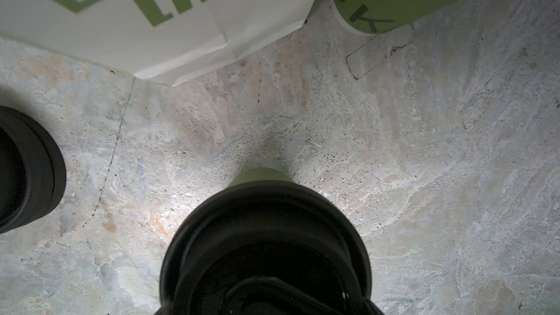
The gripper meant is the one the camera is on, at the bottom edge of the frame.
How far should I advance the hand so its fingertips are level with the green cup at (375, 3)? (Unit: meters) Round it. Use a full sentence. Looking down the gripper's axis, the fingertips are behind the green cup at (375, 3) by 0.10 meters.
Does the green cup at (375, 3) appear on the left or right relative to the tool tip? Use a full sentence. For alignment with the green cup at (375, 3), the direction of travel is right.
